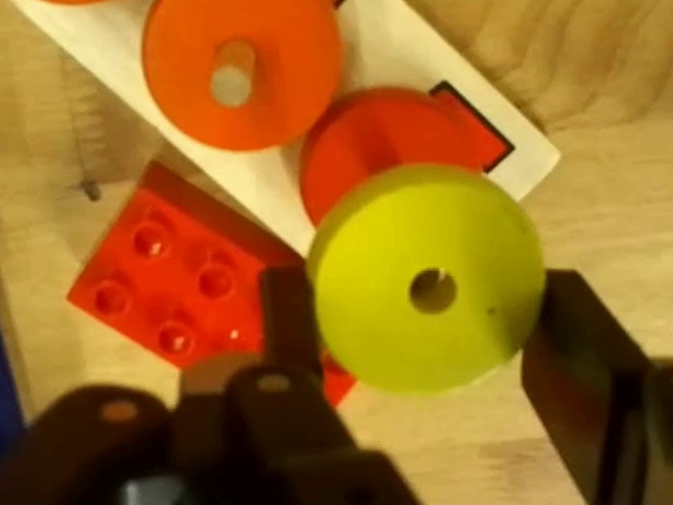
gripper opening for the round yellow block at (423,256) - 3.5 centimeters
